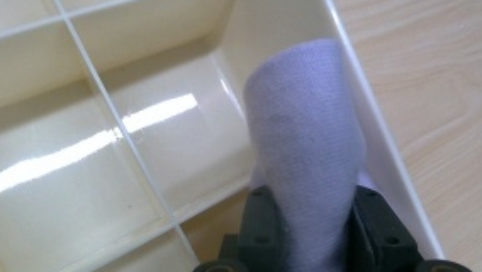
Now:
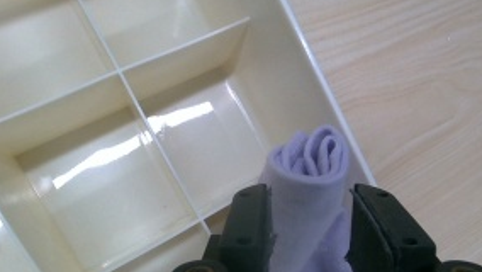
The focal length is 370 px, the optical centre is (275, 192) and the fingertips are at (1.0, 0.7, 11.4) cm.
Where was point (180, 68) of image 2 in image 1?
[153, 31]
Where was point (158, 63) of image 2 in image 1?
[119, 14]
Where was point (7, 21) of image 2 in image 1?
out of view
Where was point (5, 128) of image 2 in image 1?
out of view
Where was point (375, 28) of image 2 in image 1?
[383, 7]
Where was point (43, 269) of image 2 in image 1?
out of view
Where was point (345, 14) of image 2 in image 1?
out of view
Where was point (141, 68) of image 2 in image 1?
[96, 18]
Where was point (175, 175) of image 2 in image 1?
[144, 169]
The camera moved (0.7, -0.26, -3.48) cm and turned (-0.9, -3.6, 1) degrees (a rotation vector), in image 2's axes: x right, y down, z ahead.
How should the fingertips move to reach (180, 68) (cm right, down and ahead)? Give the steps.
Match in image 1: (153, 31)
Lens distortion: small
Without the rotation = (153, 31) rotated by (0.9, 3.6, -1) degrees = (175, 29)
Disparity in y = 29 - 68 = -39 px
Pixels from centre = 29 - 192 = -163 px
Depth = (focal length * move down - pixels from centre * move ahead) / disparity = (370 * (-0.26) - (-163) * (-3.48)) / (-39) = (-96.2 - 567.24) / (-39) = -663.44 / (-39) = 17.0 cm
Right of the camera = (x - centre x) * depth / focal length = (180 - 275) * 17.0 / 370 = -4.4 cm
Down from the camera = (y - centre y) * depth / focal length = (68 - 192) * 17.0 / 370 = -5.7 cm
From the fingertips = (right, down, depth) - fingertips = (-4.4, -5.7, 17.0) - (1.0, 0.7, 11.4) = (-5.4, -6.4, 5.6) cm
Is that point where the fingertips would close? no
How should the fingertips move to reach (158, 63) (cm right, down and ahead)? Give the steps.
Match in image 1: (119, 14)
Lens distortion: small
Without the rotation = (119, 14) rotated by (0.9, 3.6, -1) degrees = (142, 14)
Disparity in y = 14 - 63 = -49 px
Pixels from centre = 14 - 192 = -178 px
Depth = (focal length * move down - pixels from centre * move ahead) / disparity = (370 * (-0.26) - (-178) * (-3.48)) / (-49) = (-96.2 - 619.44) / (-49) = -715.64 / (-49) = 14.6 cm
Right of the camera = (x - centre x) * depth / focal length = (158 - 275) * 14.6 / 370 = -4.6 cm
Down from the camera = (y - centre y) * depth / focal length = (63 - 192) * 14.6 / 370 = -5.1 cm
From the fingertips = (right, down, depth) - fingertips = (-4.6, -5.1, 14.6) - (1.0, 0.7, 11.4) = (-5.6, -5.8, 3.2) cm
Is that point where the fingertips would close? no
